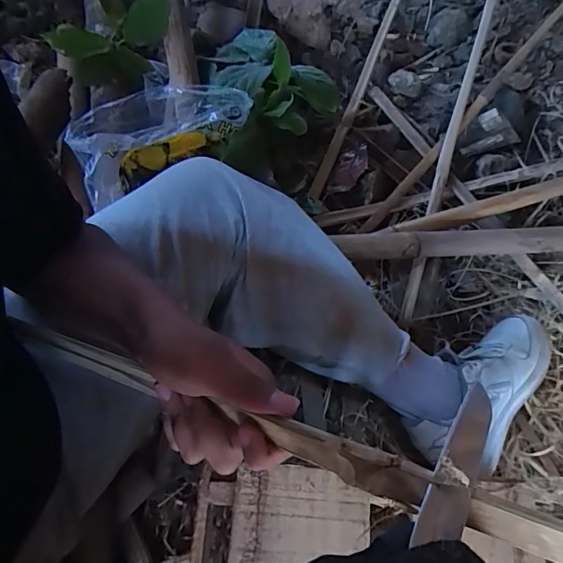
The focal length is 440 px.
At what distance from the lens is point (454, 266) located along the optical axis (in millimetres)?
811

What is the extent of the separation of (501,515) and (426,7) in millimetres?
1159

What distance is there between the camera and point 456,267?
809 millimetres

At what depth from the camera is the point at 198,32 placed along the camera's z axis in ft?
3.187

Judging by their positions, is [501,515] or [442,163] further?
[442,163]

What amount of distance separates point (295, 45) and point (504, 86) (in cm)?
46.3

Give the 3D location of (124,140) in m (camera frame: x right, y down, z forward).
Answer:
(-0.226, -0.204, 0.641)

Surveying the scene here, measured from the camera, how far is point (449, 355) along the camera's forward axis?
25.00 inches

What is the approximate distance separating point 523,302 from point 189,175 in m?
0.592

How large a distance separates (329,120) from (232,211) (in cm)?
43.8

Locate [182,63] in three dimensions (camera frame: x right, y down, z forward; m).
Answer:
(-0.176, -0.386, 0.786)

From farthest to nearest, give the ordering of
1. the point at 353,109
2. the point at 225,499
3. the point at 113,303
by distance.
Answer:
the point at 353,109, the point at 113,303, the point at 225,499

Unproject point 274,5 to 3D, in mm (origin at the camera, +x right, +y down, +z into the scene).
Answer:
(-16, -599, 966)

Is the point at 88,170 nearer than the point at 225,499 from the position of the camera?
No

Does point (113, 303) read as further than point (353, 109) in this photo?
No

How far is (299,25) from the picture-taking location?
38.48 inches

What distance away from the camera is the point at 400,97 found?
0.965m

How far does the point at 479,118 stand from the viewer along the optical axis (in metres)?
0.910

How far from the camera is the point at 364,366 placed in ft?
1.961

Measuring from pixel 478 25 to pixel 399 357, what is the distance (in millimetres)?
864

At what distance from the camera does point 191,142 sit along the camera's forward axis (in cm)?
72.5

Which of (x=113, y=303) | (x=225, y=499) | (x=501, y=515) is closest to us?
(x=501, y=515)

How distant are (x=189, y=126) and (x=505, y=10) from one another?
0.859m
